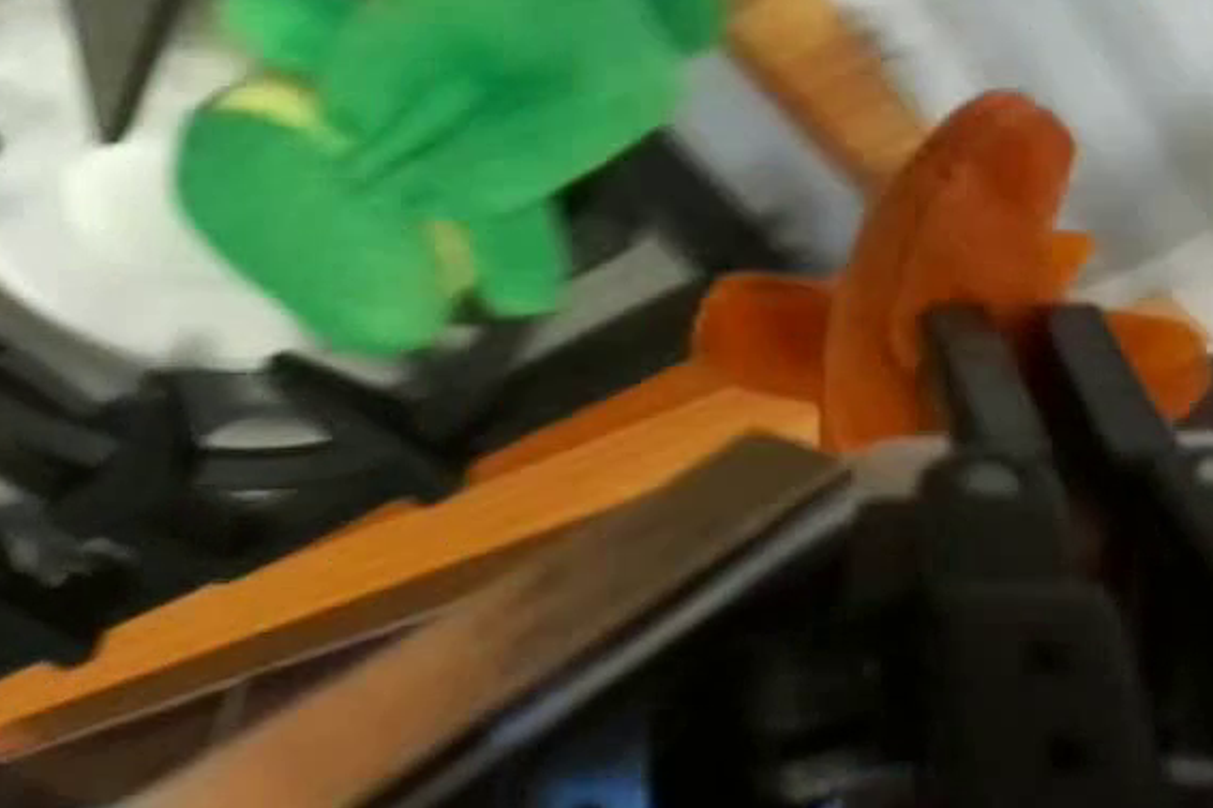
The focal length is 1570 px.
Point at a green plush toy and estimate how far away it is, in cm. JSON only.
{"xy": [468, 82], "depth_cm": 18.3}
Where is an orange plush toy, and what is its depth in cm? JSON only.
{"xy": [1001, 271], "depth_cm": 16.9}
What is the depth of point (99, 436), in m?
0.262
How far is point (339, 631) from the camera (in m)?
0.348
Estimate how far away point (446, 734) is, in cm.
9.5
